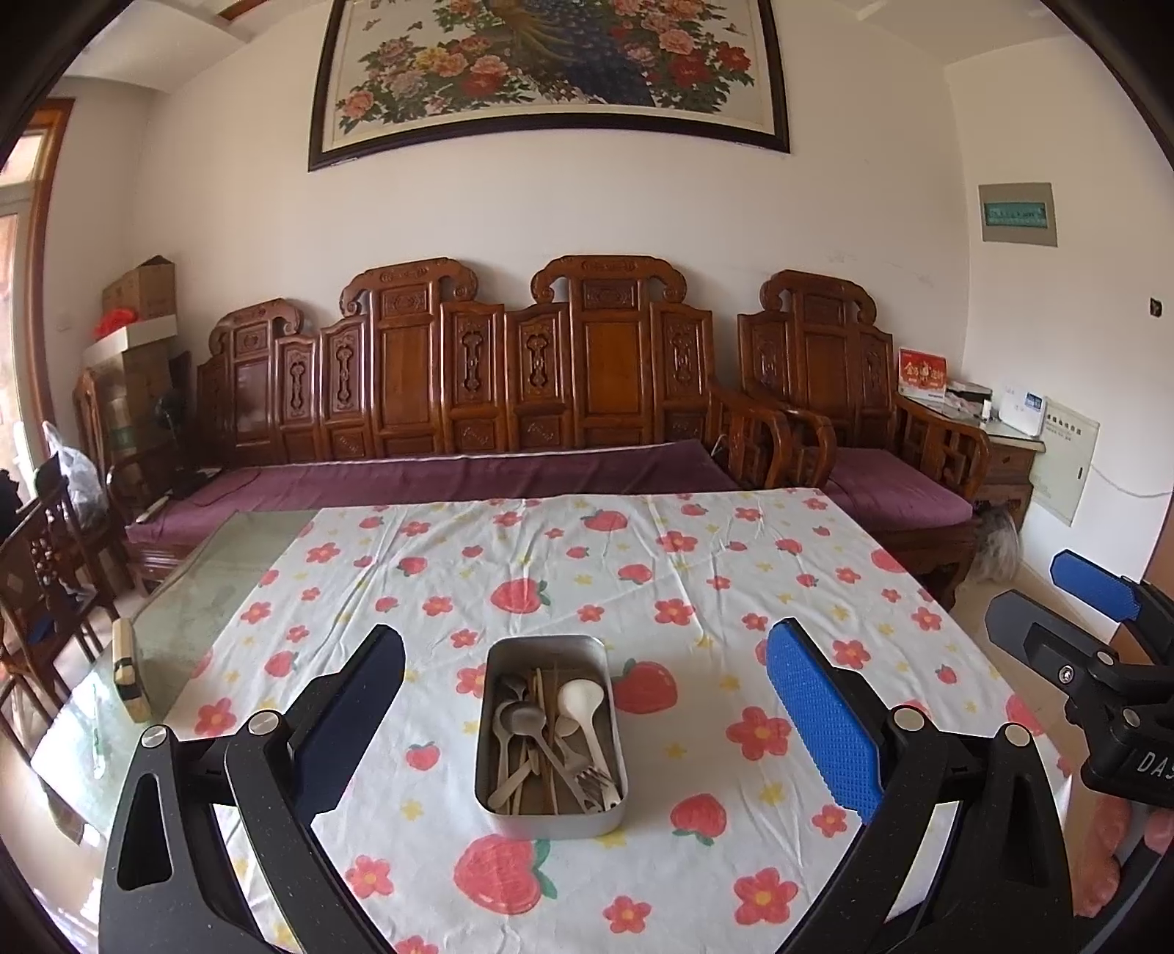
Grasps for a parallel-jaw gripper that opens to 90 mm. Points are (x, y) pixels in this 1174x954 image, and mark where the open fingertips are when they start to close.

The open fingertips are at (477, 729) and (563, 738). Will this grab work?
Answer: Yes

